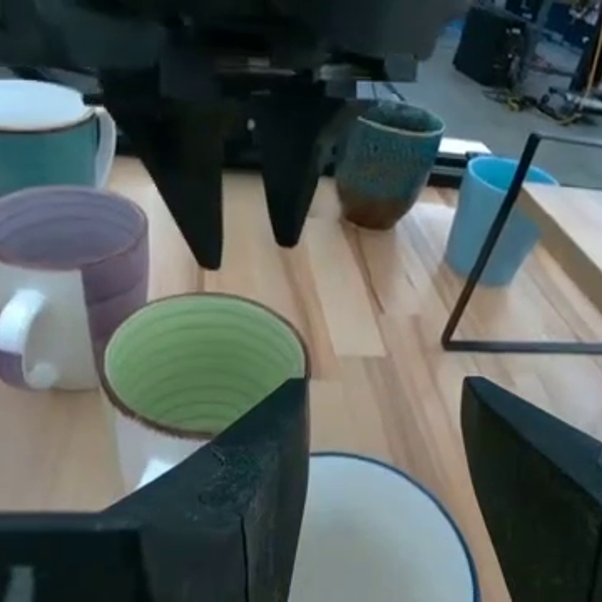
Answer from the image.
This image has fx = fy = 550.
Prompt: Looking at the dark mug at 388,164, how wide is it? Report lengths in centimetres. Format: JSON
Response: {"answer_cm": 8}

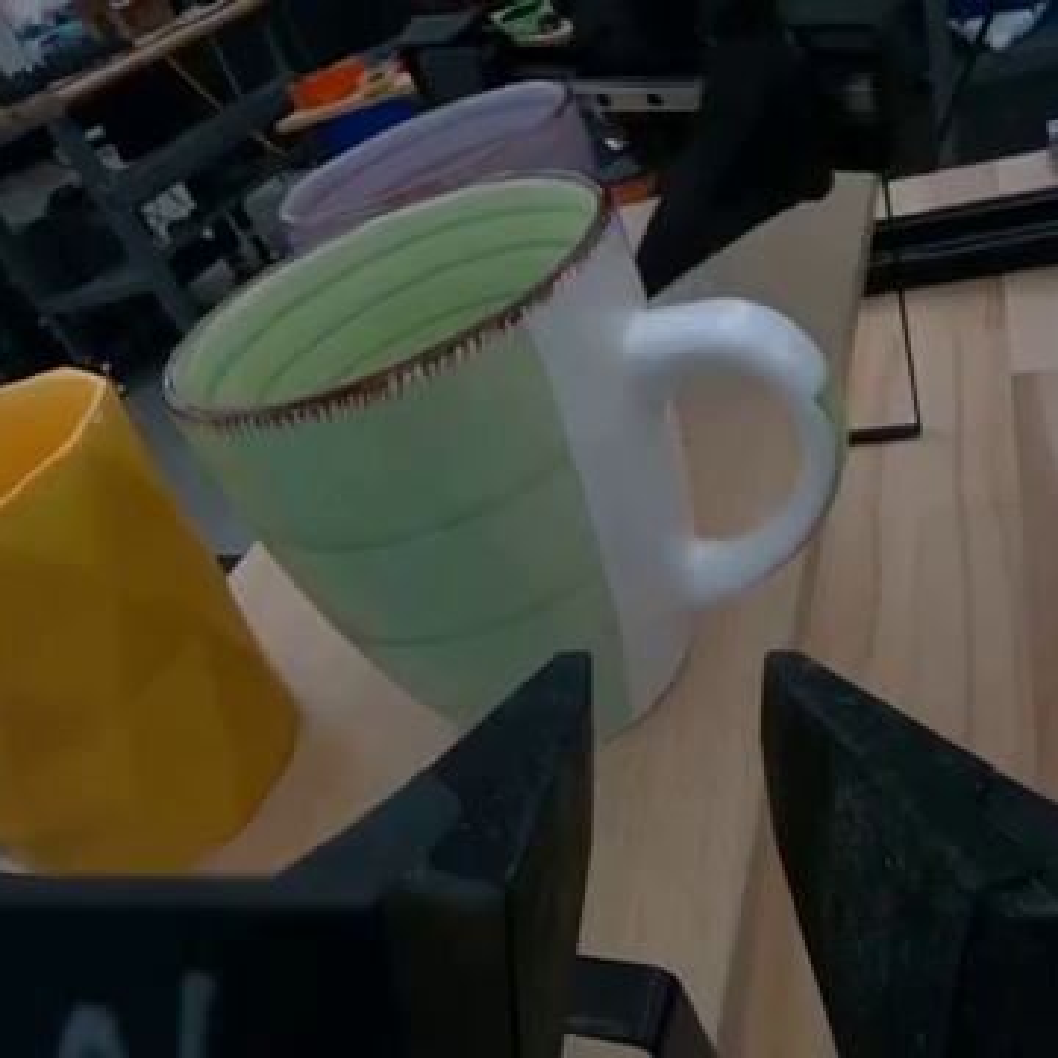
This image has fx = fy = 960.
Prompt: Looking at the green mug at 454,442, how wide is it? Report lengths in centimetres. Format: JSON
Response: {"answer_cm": 11}

